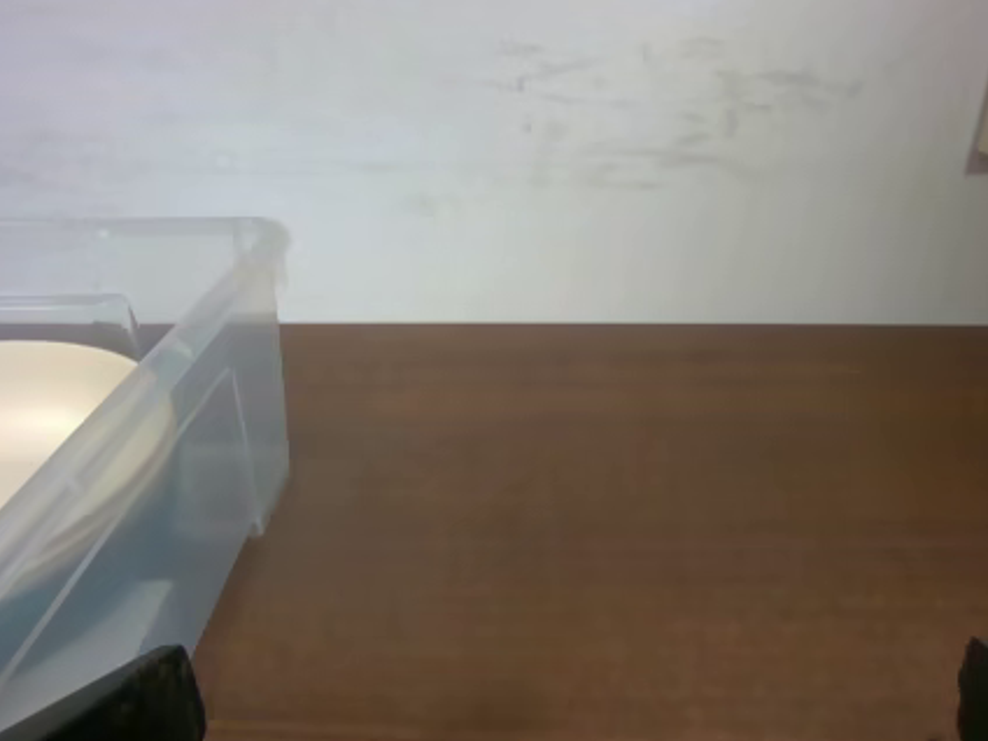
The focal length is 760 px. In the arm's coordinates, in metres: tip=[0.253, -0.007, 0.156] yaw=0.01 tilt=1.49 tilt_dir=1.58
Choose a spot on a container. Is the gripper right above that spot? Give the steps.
Container: pixel (145, 287)
Where the gripper would land: below the picture
Gap right in the picture: about -0.216 m
Gap up in the picture: about 0.302 m
Picture right, in the arm's axes = (cos(yaw), sin(yaw)) = (cos(0.01), sin(0.01)) = (1.000, 0.010)
Picture up, in the arm's axes = (-sin(yaw), cos(yaw)) = (-0.010, 1.000)
Move = gap right * picture right + gap up * picture up = -0.216 * (1.000, 0.010) + 0.302 * (-0.010, 1.000) = (-0.219, 0.300) m
Target = tip + move = (0.253, -0.007) + (-0.219, 0.300) = (0.034, 0.293) m
Length of the move = sqrt((-0.219)^2 + 0.300^2) = 0.371 m
Lined up (within 0.02 m)? 0.371 >= 0.02, so no
